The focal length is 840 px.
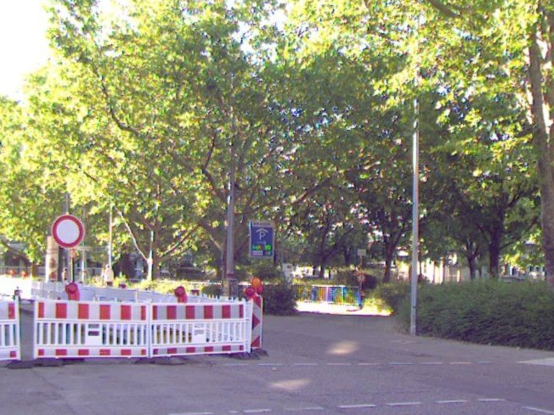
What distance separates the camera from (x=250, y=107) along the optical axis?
33.1 metres

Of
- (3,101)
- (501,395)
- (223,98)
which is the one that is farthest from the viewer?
(3,101)

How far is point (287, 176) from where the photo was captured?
135 feet

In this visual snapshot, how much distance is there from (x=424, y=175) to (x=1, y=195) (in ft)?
133

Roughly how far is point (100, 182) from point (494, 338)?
2753 centimetres

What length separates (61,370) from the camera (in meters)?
13.0

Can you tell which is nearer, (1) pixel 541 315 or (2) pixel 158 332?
(1) pixel 541 315

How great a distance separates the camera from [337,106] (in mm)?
32918

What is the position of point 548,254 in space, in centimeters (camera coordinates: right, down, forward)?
(629, 106, 1959)

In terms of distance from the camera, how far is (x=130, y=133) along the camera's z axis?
3331cm

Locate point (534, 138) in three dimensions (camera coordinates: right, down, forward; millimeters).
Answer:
(5557, -1409, 18417)

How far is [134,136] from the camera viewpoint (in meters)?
32.9

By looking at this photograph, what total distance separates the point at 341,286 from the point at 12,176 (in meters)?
31.4

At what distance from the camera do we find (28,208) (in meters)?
72.3

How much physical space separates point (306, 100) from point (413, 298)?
9.45 metres

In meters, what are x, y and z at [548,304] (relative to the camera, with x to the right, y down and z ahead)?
(5.99, 2.07, 18.61)

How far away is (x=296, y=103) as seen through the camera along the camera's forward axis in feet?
100

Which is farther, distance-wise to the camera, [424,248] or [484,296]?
[424,248]

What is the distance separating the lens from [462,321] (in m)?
20.8

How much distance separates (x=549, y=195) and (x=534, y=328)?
3.15 meters

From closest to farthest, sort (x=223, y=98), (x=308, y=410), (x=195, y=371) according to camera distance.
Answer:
(x=308, y=410) → (x=195, y=371) → (x=223, y=98)

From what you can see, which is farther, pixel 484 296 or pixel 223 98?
pixel 223 98

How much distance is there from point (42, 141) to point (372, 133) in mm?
21214
